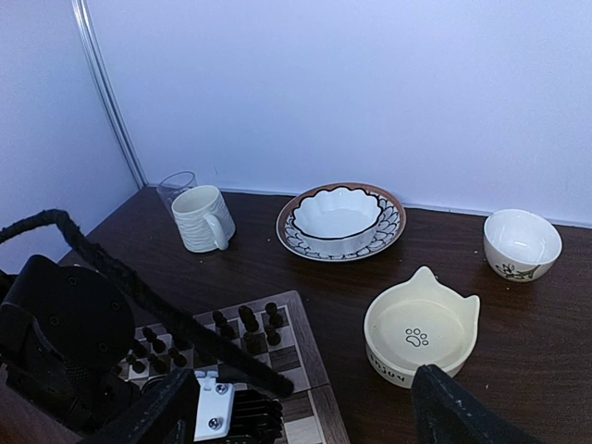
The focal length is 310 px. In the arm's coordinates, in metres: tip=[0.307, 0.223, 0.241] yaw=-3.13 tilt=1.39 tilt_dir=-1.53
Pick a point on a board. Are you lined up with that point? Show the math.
Board: pixel (313, 421)
Where the gripper would land if lowered vertically: below the image
Error right in the image ≈ -0.028 m
Error up in the image ≈ 0.060 m
Image right, in the arm's axes = (cos(yaw), sin(yaw)) = (cos(-3.13), sin(-3.13)) = (-1.000, -0.012)
Image up, in the arm's axes = (-sin(yaw), cos(yaw)) = (0.012, -1.000)
Move = error right × image right + error up × image up = -0.028 × (-1.000, -0.012) + 0.060 × (0.012, -1.000) = (0.029, -0.060) m
Goal = tip + move = (0.307, 0.223) + (0.029, -0.060) = (0.336, 0.163) m
Length of the move = √(0.029² + (-0.060)²) = 0.067 m
Lined up (within 0.02 m)? 0.067 ≥ 0.02, so no
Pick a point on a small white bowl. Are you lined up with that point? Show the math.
Small white bowl: pixel (523, 244)
Where the gripper would land if lowered vertically: below the image
Error right in the image ≈ 0.294 m
Error up in the image ≈ 0.250 m
Image right, in the arm's axes = (cos(yaw), sin(yaw)) = (cos(-3.13), sin(-3.13)) = (-1.000, -0.012)
Image up, in the arm's axes = (-sin(yaw), cos(yaw)) = (0.012, -1.000)
Move = error right × image right + error up × image up = 0.294 × (-1.000, -0.012) + 0.250 × (0.012, -1.000) = (-0.291, -0.254) m
Goal = tip + move = (0.307, 0.223) + (-0.291, -0.254) = (0.016, -0.031) m
Length of the move = √((-0.291)² + (-0.254)²) = 0.386 m
Lined up (within 0.02 m)? 0.386 ≥ 0.02, so no
